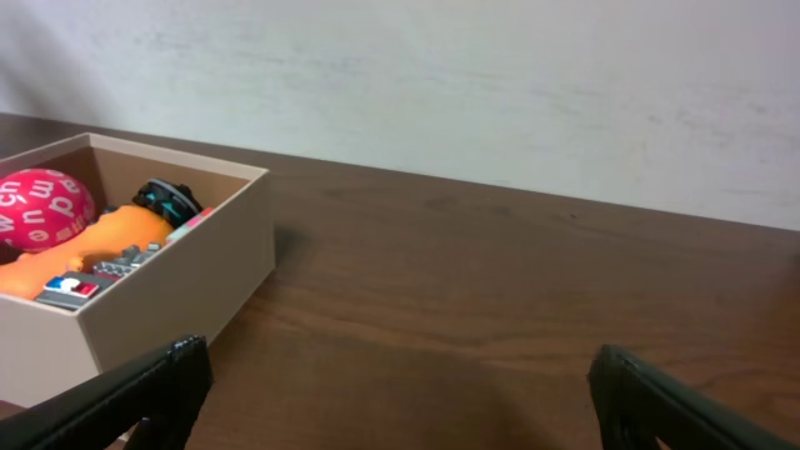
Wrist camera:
Prompt: Relative to my fingertips, how far to the side is the red ball at pixel 45,199?
Response: 25 cm left

Prompt: How far ahead of the fingertips is the box at pixel 181,295, measured along the gripper's pointing direction?
Response: ~14 cm

Prompt: gripper has to go left to reach the box at pixel 181,295?
Response: Yep

